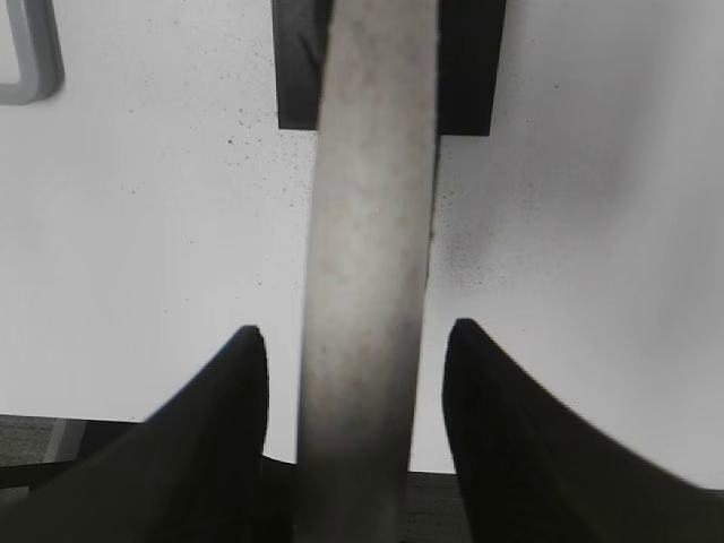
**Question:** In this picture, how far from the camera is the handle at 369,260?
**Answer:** Roughly 74 millimeters.

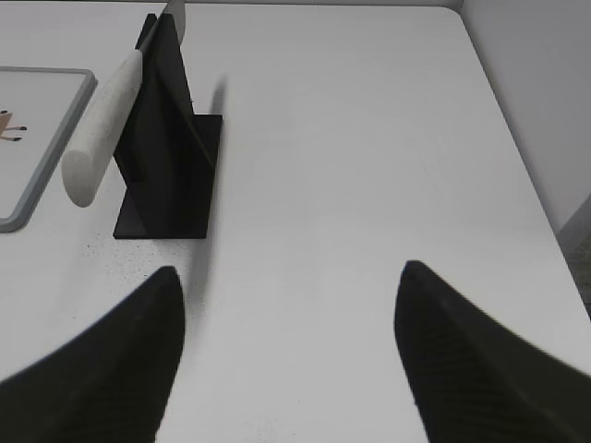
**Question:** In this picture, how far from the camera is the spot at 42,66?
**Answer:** Roughly 533 millimeters.

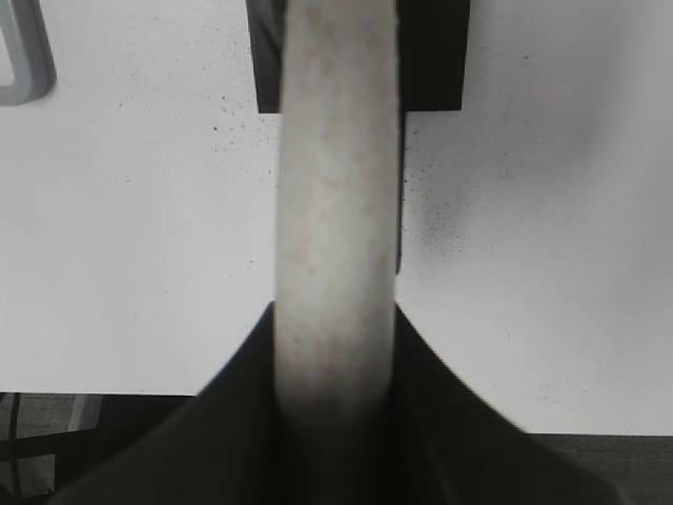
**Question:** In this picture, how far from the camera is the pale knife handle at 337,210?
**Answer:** Roughly 67 millimeters.

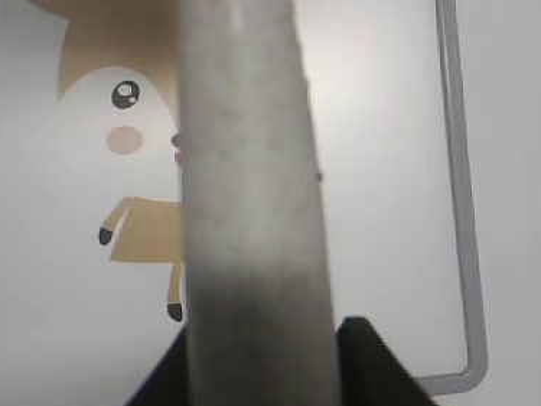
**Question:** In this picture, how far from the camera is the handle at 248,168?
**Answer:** Roughly 83 millimeters.

